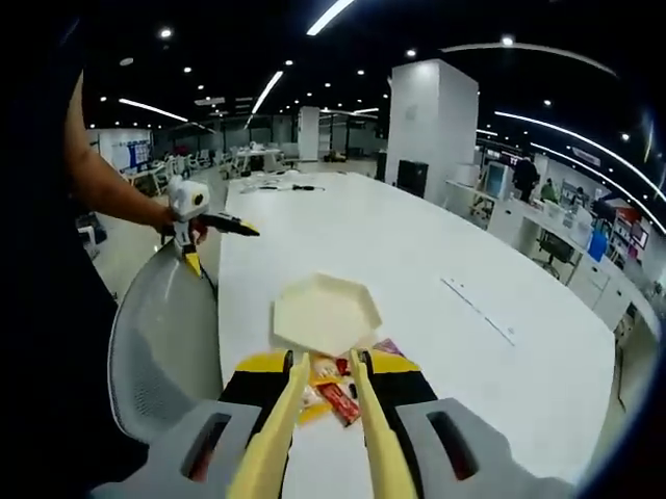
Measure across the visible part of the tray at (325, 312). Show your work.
Actual size ≈ 21.3 cm
Edges: (272, 305), (380, 325)
Size in the image = √((380 − 272)² + (325 − 305)²) = 110 px
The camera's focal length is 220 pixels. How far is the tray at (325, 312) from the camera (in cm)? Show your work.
Distance from the camera = focal length × actual size ÷ size in the image = 220 × 21.3 ÷ 110 = 42.6 cm
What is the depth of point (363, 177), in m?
1.864
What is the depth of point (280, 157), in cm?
555.4
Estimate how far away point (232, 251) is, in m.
0.652
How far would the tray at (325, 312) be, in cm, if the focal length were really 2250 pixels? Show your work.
Distance from the camera = focal length × actual size ÷ size in the image = 2250 × 21.3 ÷ 110 = 435.7 cm
